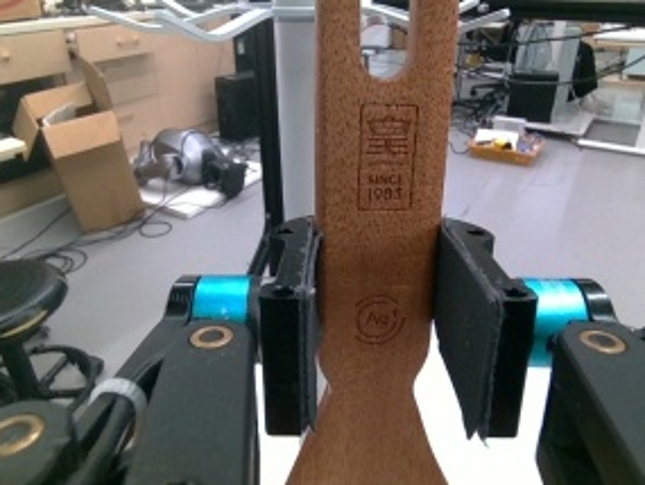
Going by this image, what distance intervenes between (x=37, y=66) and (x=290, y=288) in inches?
108.38

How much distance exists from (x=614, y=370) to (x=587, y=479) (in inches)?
0.67

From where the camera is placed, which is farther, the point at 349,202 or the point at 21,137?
the point at 21,137

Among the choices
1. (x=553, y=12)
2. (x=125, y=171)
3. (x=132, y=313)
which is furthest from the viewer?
(x=125, y=171)

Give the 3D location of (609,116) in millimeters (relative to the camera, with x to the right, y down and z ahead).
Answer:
(2167, -947, 3636)

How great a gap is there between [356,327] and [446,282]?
0.066 ft

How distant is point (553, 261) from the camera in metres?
1.96

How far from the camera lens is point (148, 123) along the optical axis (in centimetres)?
293.4

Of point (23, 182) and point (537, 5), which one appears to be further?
point (23, 182)

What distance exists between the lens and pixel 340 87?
0.290 feet

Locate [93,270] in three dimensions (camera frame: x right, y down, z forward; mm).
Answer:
(-917, 113, 1969)

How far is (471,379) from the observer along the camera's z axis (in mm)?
80

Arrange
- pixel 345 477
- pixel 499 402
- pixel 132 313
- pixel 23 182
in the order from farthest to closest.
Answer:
pixel 23 182 → pixel 132 313 → pixel 345 477 → pixel 499 402

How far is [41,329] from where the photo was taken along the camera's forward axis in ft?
5.24

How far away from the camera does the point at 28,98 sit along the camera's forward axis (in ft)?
7.25

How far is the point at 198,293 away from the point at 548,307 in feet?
0.20

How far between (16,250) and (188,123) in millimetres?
1422

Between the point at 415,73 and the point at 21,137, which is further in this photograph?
the point at 21,137

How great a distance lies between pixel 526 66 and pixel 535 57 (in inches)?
3.18

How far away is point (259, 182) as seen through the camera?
2.75 metres

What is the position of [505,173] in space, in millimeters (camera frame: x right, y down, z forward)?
(1057, -398, 2806)

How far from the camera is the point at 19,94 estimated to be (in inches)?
92.26

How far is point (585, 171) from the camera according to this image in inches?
110.90
